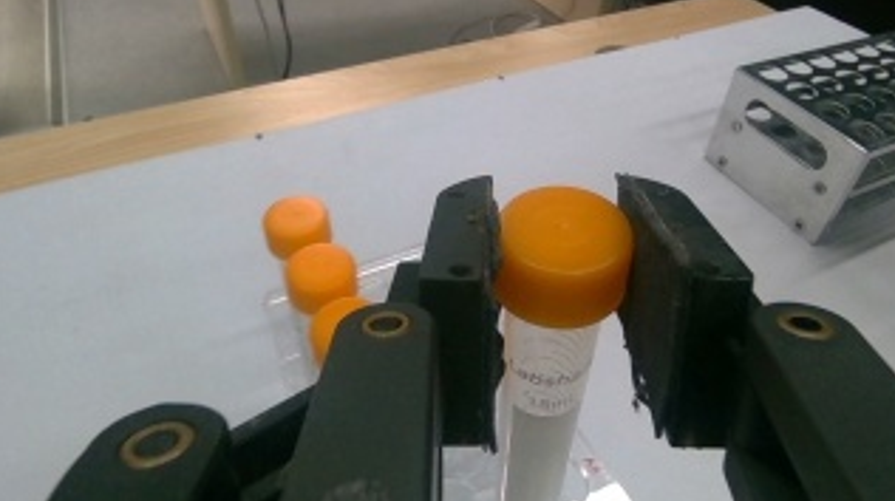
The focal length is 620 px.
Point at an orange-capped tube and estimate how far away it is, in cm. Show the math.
Pixel: (318, 270)
Edges: (287, 278), (355, 278)
Span in pixels = 355 − 287 = 68 px
Real span ≈ 2.0 cm
Distance from the camera = focal length × real span / span in pixels = 620 × 2.0 / 68 = 18.2 cm
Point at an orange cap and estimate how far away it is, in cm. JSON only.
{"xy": [565, 230], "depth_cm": 9.7}
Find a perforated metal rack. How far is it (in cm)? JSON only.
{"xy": [853, 120], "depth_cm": 35.9}
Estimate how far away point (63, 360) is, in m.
0.288
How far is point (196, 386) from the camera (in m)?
0.283
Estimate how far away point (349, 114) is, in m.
0.459
